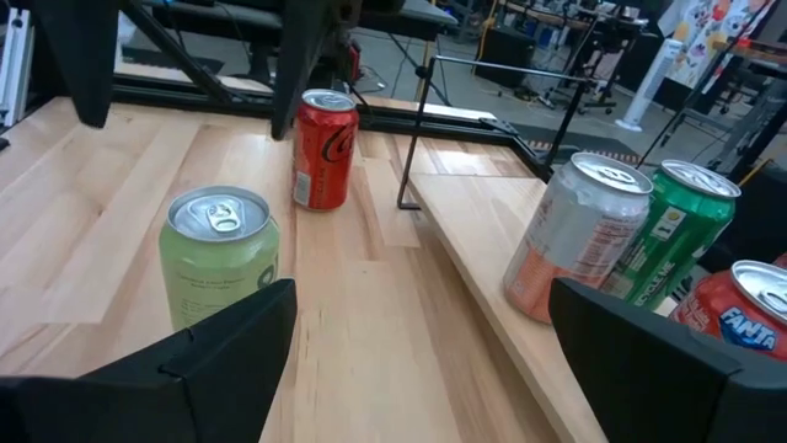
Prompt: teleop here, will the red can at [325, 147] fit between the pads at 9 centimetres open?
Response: Yes.

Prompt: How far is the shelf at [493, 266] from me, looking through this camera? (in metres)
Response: Measured from the camera, the shelf at [493, 266] is 0.36 metres away.

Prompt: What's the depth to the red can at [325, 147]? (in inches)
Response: Relative to the camera, the red can at [325, 147] sits at a depth of 16 inches.

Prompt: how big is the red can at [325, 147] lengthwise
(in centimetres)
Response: Based on the photo, the length of the red can at [325, 147] is estimated at 13 centimetres.

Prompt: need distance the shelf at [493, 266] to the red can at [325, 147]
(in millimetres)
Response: Taking depth into account, the shelf at [493, 266] and the red can at [325, 147] are 203 millimetres apart.

